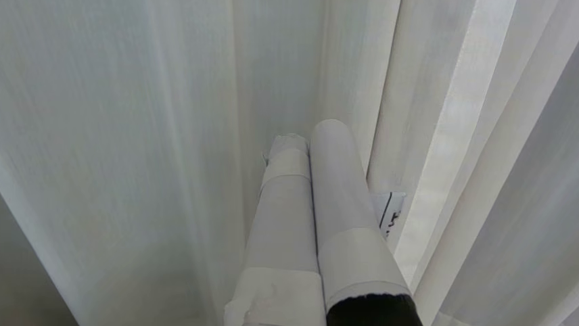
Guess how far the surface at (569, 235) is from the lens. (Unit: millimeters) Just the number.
661
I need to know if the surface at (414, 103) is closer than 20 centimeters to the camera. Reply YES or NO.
NO.
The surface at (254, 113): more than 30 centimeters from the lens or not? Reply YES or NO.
YES.
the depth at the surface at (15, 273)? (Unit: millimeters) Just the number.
619
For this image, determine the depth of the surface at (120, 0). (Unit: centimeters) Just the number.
38.1
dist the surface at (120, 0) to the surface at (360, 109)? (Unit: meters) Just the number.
0.232
